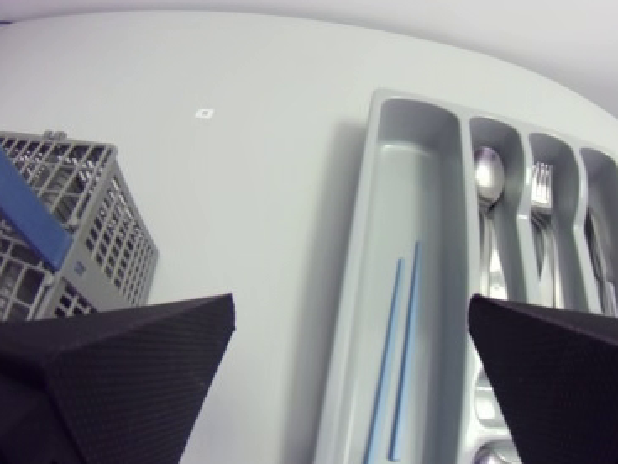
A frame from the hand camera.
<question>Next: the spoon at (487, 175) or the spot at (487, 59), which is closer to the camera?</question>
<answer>The spoon at (487, 175).</answer>
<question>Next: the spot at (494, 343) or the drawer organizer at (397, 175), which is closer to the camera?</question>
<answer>The spot at (494, 343).</answer>
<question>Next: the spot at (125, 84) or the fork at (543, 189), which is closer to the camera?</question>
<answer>The fork at (543, 189).</answer>
